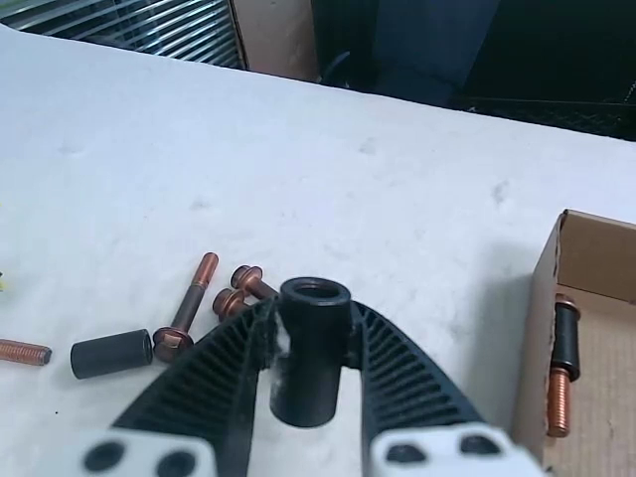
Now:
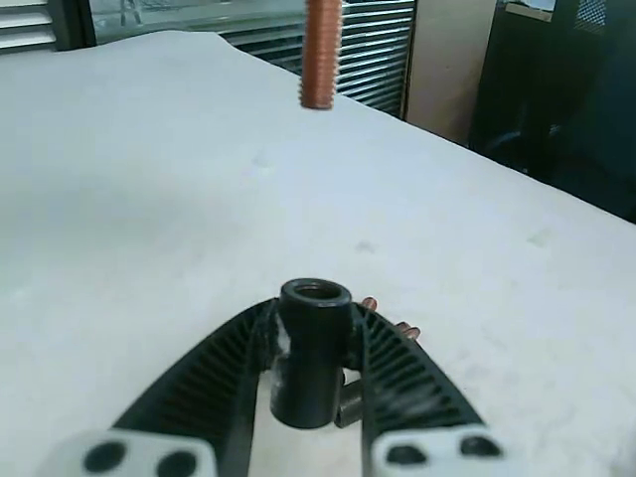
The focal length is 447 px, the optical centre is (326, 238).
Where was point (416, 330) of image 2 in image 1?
[257, 269]
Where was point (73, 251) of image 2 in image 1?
out of view
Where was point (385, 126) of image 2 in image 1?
[202, 77]
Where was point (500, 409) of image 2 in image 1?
hidden
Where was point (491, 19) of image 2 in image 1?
out of view
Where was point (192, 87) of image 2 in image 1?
out of view
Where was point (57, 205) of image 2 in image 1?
out of view
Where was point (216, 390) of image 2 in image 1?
on the gripper
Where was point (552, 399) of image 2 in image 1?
[395, 287]
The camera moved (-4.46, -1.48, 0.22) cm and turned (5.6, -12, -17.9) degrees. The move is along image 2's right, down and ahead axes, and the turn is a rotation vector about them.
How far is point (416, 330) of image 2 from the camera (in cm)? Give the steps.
Same point in image 1: (257, 269)
Lens distortion: small
Corrected for the turn = (257, 269) rotated by (-5.6, 12, 17.9) degrees = (337, 304)
Parallax in x = 337 - 416 = -79 px
Pixels from centre = 337 - 326 = 11 px
Depth = (focal length * move right - pixels from centre * move ahead) / parallax = (447 * (-4.46) - 11 * 0.22) / (-79) = (-1993.62 - 2.42) / (-79) = -1996.04 / (-79) = 25.3 cm
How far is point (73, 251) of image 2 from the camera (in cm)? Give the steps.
Same point in image 1: out of view, so can't triangulate
Depth: about 29.2 cm
